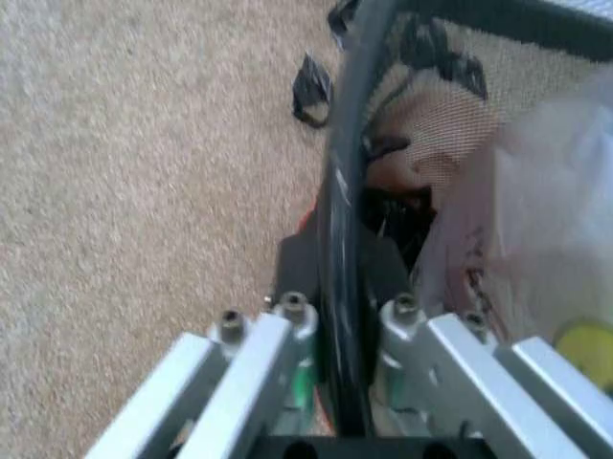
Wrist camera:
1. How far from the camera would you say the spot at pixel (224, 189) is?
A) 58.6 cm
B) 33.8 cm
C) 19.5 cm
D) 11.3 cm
B
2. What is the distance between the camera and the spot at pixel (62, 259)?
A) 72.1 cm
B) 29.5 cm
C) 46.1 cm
B
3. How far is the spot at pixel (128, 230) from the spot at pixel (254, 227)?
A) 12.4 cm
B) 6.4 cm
A
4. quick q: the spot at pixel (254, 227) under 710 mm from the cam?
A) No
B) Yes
B
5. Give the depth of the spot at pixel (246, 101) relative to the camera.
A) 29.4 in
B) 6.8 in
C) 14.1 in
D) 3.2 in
C
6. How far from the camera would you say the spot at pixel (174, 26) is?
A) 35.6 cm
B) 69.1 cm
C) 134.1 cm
A
